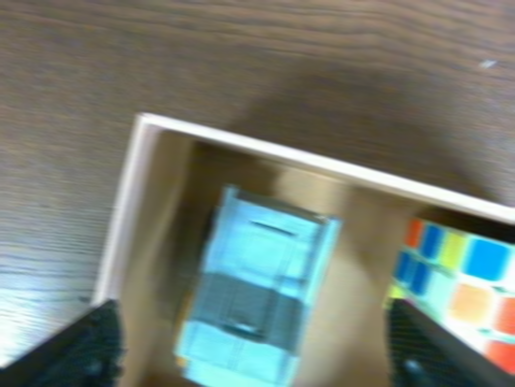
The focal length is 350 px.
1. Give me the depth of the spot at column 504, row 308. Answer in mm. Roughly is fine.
146 millimetres.
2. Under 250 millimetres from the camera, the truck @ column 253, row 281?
Yes.
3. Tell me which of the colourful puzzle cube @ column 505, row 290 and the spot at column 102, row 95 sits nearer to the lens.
The colourful puzzle cube @ column 505, row 290.
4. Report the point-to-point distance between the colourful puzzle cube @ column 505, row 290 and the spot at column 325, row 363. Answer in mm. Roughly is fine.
107 millimetres.
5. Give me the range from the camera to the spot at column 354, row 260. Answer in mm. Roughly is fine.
204 millimetres.
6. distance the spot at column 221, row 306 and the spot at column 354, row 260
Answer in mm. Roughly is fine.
99 millimetres.
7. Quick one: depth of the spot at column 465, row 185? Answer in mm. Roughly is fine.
201 millimetres.
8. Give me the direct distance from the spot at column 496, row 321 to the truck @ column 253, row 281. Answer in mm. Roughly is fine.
102 millimetres.
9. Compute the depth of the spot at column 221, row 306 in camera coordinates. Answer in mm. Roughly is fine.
133 millimetres.
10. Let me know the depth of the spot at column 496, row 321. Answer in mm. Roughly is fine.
147 millimetres.
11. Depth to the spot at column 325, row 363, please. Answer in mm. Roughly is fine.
209 millimetres.
